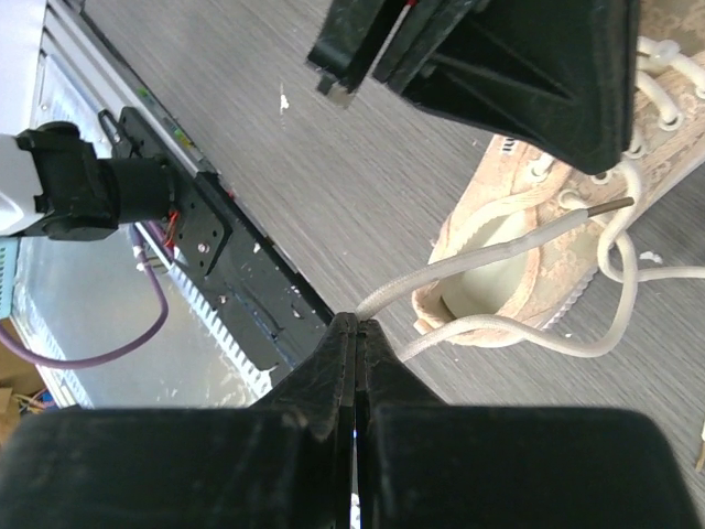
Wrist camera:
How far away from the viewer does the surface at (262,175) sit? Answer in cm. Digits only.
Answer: 41.2
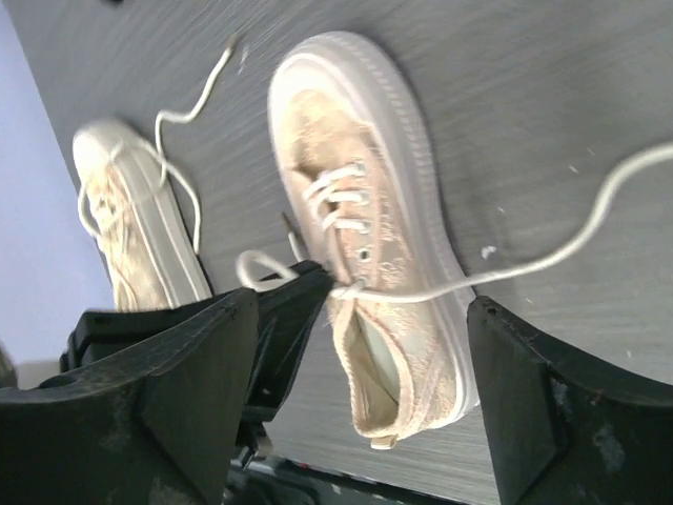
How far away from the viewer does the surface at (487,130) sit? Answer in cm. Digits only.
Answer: 24.8
